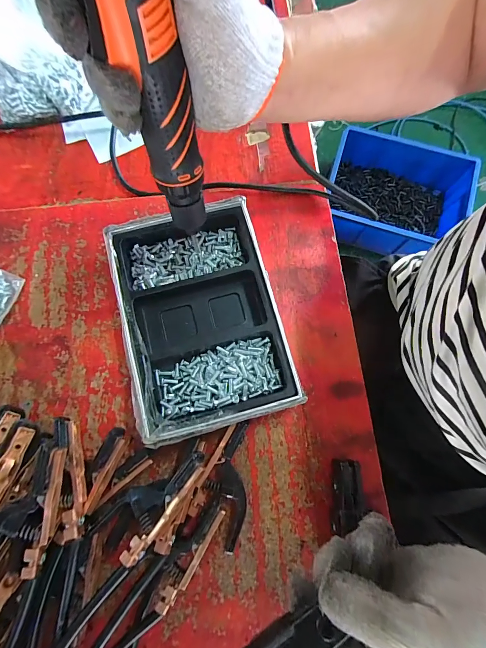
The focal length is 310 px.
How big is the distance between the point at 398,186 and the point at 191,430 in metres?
1.283

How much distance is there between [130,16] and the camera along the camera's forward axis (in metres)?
0.157

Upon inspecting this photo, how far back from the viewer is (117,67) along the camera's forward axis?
17.3 cm

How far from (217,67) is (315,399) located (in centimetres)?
29.0

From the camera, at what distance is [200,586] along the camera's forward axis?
0.962ft

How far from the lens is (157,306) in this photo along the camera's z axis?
34.3cm

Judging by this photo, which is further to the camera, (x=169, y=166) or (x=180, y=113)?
(x=169, y=166)

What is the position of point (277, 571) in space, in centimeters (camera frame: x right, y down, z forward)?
(3.2, 23.5, 29.6)

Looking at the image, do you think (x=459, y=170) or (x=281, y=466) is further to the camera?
(x=459, y=170)

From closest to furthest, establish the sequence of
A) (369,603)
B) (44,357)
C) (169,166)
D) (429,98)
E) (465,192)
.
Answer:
(369,603)
(169,166)
(429,98)
(44,357)
(465,192)

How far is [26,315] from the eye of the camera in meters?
0.347

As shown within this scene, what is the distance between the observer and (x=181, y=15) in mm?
162

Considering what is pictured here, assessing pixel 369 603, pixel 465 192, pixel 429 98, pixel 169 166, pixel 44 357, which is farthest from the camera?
pixel 465 192

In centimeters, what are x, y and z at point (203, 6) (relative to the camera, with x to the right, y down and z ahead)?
(-1.9, -15.6, 15.3)

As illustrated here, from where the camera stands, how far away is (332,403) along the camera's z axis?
0.333 m

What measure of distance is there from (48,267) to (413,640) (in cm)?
43.8

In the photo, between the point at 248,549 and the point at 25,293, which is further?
the point at 25,293

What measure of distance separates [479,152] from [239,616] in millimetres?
1577

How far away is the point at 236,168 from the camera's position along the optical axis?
39.5 cm

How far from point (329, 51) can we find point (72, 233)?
0.312 m

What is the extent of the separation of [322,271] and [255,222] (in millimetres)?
100

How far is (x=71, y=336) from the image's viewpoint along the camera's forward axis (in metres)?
0.344

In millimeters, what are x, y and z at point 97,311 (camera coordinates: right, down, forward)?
(-163, -14, 350)
